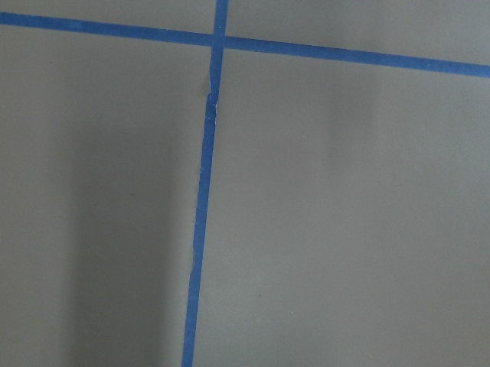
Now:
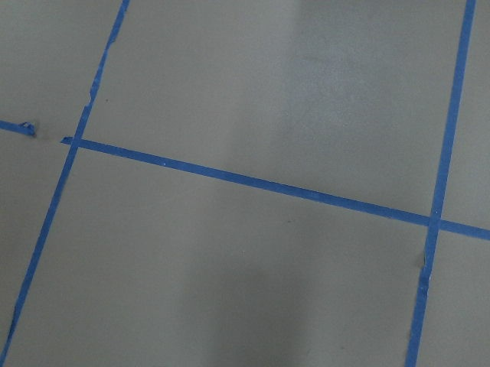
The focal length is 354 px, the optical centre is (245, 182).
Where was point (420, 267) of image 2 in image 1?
[206, 94]
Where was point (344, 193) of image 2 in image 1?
[111, 17]
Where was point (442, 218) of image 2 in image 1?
[226, 34]
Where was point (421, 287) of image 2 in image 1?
[208, 117]
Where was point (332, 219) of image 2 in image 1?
[102, 52]
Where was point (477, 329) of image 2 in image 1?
[268, 153]
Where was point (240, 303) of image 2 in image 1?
[12, 166]
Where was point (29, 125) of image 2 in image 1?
out of view
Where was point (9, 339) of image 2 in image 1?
out of view
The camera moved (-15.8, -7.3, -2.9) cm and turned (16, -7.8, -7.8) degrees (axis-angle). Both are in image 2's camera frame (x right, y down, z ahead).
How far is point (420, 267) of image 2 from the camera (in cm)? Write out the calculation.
Match in image 1: (206, 94)
Lens distortion: small
Without the rotation = (206, 94) rotated by (-16, 7.8, 7.8) degrees = (260, 194)
Disparity in x = 260 - 420 = -160 px
Pixels from centre = 260 - 245 = 15 px
Depth = (focal length * move right - pixels from centre * move ahead) / disparity = (354 * (-15.8) - 15 * (-2.9)) / (-160) = (-5593.2 - (-43.5)) / (-160) = -5549.7 / (-160) = 34.7 cm
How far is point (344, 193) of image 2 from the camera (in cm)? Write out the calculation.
Match in image 1: (111, 17)
Lens distortion: small
Without the rotation = (111, 17) rotated by (-16, 7.8, 7.8) degrees = (187, 118)
Disparity in x = 187 - 344 = -157 px
Pixels from centre = 187 - 245 = -58 px
Depth = (focal length * move right - pixels from centre * move ahead) / disparity = (354 * (-15.8) - (-58) * (-2.9)) / (-157) = (-5593.2 - 168.2) / (-157) = -5761.4 / (-157) = 36.7 cm
